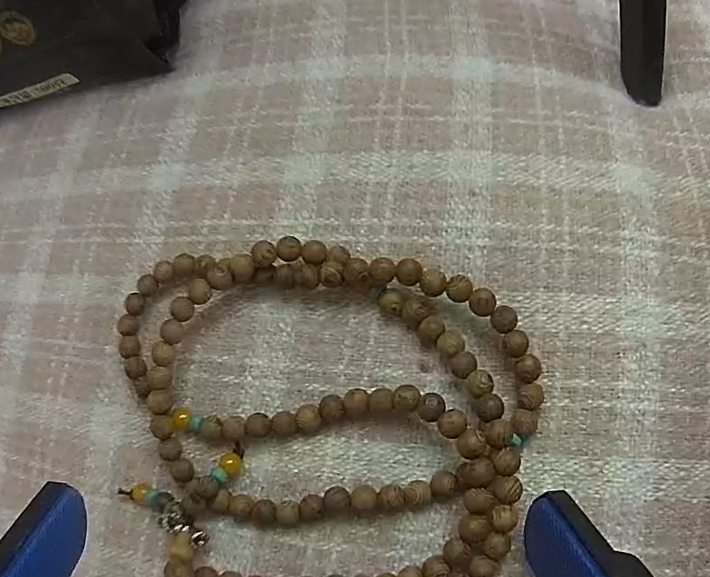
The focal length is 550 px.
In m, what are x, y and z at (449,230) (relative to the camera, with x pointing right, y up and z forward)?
(0.025, 0.016, 0.147)

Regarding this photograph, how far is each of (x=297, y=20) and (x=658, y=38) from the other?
0.13 meters

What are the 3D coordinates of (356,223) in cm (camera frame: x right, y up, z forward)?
(0.0, 1.8, 15.3)

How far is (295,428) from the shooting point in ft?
0.44

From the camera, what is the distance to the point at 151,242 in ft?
0.54

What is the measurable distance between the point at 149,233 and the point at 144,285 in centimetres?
2.2

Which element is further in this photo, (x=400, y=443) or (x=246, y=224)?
(x=246, y=224)

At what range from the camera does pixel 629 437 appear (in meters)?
0.12

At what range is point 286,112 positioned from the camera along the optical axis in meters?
0.17

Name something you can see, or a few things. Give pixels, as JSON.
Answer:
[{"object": "coiled wooden bead necklace", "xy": [333, 452]}]

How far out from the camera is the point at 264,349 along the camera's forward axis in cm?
14.5

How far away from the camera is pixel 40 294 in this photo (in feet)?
0.55

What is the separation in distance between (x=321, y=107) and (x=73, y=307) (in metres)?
0.10

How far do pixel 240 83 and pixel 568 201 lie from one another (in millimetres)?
114

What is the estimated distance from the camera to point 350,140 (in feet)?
0.53

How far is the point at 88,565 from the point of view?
0.13 metres

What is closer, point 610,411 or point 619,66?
point 610,411

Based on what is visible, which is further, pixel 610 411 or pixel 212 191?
pixel 212 191
